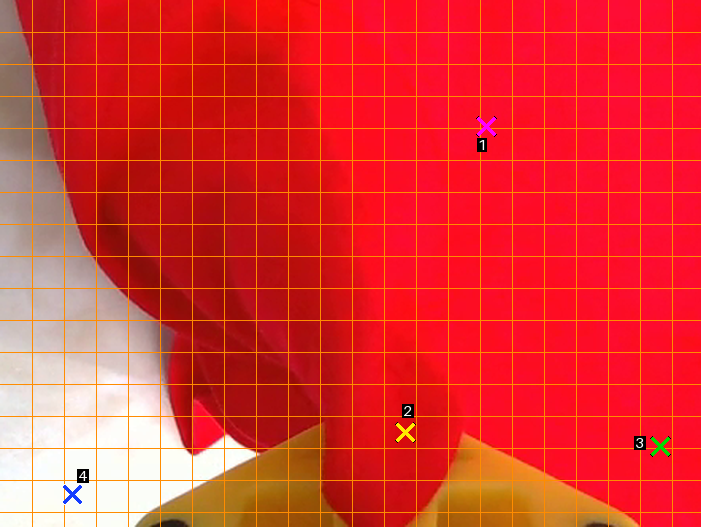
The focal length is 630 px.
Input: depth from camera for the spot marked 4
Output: 165 mm
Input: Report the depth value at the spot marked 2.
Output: 76 mm
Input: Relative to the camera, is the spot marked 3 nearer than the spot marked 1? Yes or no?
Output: no
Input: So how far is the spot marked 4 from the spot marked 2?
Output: 124 mm
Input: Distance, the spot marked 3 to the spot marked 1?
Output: 241 mm
